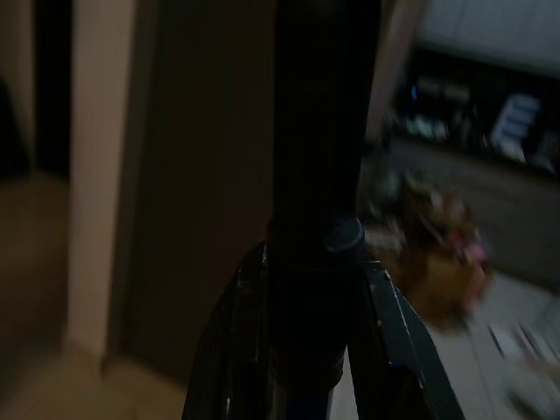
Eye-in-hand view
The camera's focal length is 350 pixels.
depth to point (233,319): 7.1 cm
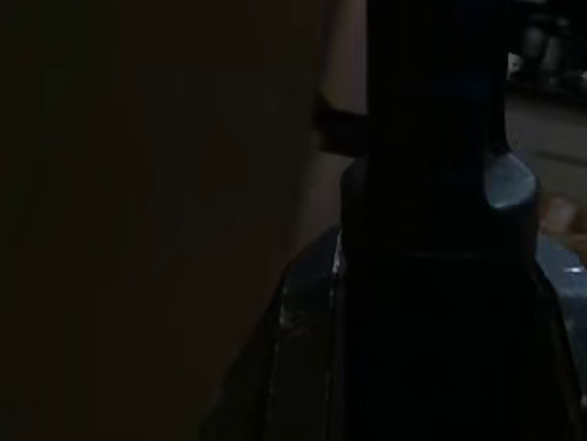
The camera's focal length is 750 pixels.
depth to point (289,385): 7.3 cm
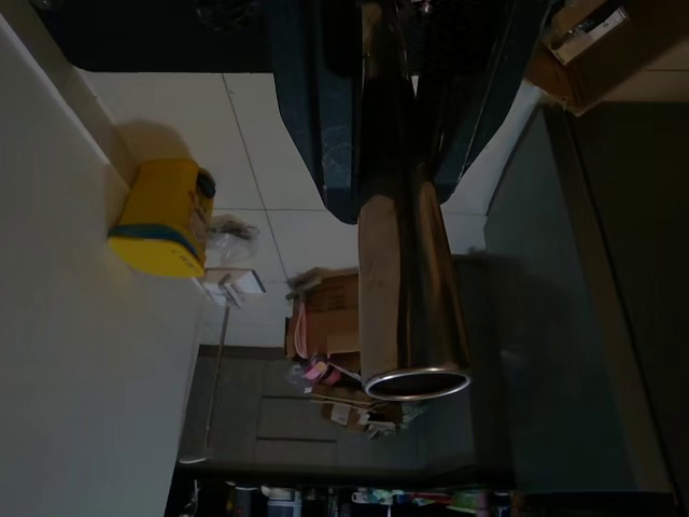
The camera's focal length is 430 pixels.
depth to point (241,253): 130.3 cm
